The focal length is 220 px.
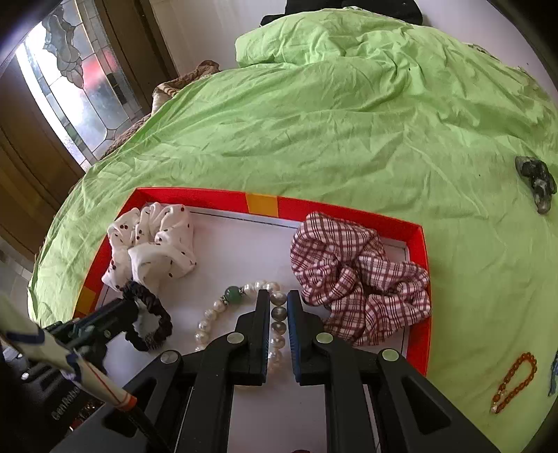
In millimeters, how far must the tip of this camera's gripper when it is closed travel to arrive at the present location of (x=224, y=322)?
41

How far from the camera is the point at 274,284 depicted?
0.453ft

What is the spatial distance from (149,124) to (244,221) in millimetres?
333

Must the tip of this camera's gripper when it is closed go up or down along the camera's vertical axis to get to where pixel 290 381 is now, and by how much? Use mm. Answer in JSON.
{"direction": "down", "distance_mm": 50}

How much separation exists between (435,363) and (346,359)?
10.7 centimetres

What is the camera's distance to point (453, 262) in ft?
0.442

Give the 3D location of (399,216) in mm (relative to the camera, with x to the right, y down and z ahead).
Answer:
(110, -22, 167)

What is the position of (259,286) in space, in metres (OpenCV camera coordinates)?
(-0.010, 0.030, 0.140)

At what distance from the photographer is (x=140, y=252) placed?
12.3cm

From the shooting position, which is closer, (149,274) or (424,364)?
(424,364)

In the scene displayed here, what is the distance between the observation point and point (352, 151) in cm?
21.4

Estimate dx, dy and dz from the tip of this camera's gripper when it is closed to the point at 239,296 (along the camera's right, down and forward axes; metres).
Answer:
(-0.025, 0.001, 0.010)

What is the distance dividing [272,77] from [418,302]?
356 mm

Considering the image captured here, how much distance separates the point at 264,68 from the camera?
0.319 m

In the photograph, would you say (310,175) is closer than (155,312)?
No

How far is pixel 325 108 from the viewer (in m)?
0.262

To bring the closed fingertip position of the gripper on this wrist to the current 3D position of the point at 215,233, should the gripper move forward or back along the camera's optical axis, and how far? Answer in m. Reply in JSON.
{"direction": "forward", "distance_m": 0.045}

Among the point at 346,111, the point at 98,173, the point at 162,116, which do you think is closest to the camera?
the point at 346,111

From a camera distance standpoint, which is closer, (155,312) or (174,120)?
(155,312)

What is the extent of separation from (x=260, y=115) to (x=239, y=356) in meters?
0.301

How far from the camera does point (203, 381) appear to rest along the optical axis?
52mm

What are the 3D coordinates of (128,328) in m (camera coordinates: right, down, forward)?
(-0.102, 0.061, 0.114)

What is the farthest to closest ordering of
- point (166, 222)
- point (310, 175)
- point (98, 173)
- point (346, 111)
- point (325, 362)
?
1. point (98, 173)
2. point (346, 111)
3. point (310, 175)
4. point (166, 222)
5. point (325, 362)

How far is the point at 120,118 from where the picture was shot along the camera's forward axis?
589 millimetres

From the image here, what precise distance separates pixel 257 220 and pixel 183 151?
7.10 inches

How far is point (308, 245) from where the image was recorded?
127mm

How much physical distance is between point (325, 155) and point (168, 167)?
190mm
